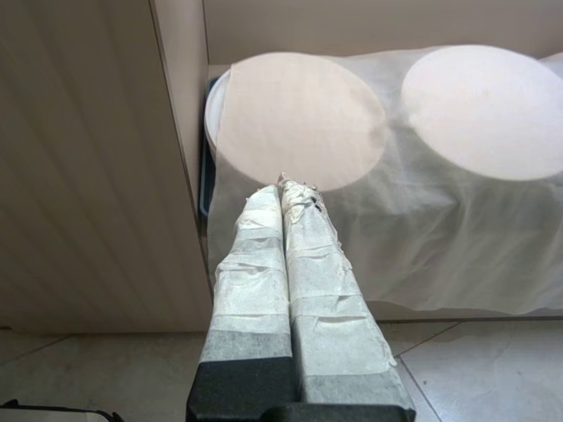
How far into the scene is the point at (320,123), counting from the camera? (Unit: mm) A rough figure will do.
556 mm
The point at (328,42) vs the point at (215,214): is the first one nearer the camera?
no
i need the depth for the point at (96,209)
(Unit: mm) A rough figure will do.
441 mm
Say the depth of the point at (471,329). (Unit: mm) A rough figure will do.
906 mm
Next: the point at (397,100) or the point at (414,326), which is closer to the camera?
the point at (397,100)
